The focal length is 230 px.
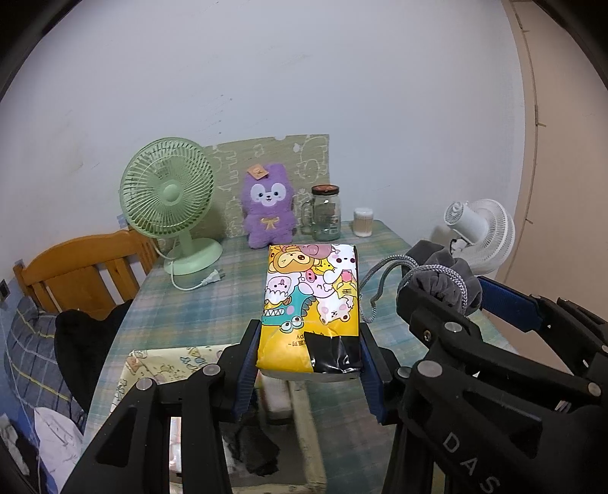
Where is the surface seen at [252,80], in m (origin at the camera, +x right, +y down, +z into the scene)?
(-0.143, -0.493, 0.465)

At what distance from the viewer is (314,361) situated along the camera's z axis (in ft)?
0.31

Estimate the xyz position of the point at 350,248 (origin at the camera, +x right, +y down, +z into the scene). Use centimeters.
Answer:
(2.5, -1.0, 13.3)

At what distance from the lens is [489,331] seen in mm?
310

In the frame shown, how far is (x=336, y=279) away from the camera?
120 mm

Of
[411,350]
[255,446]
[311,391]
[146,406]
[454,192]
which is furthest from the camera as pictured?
[454,192]

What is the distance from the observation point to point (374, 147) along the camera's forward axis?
63.2 cm

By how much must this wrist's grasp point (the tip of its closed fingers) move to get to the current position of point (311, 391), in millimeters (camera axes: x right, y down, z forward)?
(7, 126, 140)

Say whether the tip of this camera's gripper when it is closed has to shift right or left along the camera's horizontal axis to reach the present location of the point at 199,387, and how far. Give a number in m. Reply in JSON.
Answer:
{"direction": "left", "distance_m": 0.035}

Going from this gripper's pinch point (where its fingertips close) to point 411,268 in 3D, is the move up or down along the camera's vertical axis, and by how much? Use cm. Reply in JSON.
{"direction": "up", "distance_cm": 3.3}

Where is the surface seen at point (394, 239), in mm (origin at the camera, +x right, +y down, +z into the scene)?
(244, -73, 618)

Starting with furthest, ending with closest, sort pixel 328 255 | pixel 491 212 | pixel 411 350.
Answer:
pixel 491 212 > pixel 411 350 > pixel 328 255

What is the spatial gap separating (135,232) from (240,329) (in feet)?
1.60

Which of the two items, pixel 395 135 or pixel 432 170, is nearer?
pixel 395 135

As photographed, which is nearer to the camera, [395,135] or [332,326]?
[332,326]

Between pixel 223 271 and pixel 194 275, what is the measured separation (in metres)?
0.08

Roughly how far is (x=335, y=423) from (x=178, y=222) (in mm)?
460

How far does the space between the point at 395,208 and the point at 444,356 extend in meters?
0.77

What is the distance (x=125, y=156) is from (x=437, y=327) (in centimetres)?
77.6

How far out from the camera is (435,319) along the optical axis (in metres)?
0.09

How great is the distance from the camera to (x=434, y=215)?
0.80 meters

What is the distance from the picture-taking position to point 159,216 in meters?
0.40

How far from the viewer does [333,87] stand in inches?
20.28

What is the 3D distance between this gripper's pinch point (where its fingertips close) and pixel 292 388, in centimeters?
9.1

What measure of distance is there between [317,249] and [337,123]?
1.982ft

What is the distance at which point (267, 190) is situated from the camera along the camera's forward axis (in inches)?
22.45

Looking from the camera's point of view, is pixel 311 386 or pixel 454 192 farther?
pixel 454 192
